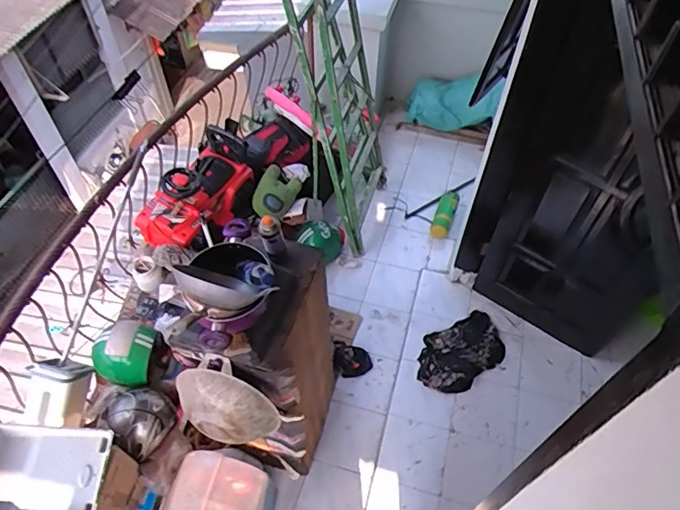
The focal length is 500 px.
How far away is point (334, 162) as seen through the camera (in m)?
2.69

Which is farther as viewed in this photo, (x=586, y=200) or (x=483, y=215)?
(x=483, y=215)

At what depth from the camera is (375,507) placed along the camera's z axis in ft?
7.32

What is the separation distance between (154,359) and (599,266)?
76.70 inches

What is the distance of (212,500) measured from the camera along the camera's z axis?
1.84m

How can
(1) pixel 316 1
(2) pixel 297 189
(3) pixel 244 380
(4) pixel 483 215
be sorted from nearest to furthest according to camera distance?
(3) pixel 244 380 < (1) pixel 316 1 < (4) pixel 483 215 < (2) pixel 297 189

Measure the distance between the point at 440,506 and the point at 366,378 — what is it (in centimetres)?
66.3

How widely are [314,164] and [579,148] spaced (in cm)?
130.5

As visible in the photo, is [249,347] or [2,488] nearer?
[249,347]

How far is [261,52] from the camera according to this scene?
266.0 cm

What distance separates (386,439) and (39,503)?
144.3 centimetres

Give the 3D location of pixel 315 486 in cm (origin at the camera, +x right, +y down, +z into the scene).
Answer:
(-11.1, 105.0, 227.9)

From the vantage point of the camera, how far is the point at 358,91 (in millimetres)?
2579

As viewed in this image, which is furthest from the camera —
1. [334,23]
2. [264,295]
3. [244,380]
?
[334,23]

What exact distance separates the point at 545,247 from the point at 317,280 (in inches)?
48.54

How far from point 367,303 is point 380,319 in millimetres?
131

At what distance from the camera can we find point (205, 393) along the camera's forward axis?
4.596 feet

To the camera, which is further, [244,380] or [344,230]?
[344,230]

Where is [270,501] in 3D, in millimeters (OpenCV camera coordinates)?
(-309, 1091, 2221)

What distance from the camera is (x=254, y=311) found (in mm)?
1328

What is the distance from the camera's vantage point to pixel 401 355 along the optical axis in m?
2.67

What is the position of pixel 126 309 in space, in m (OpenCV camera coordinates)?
(-0.954, 0.241, 2.238)

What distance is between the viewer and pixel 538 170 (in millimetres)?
2113
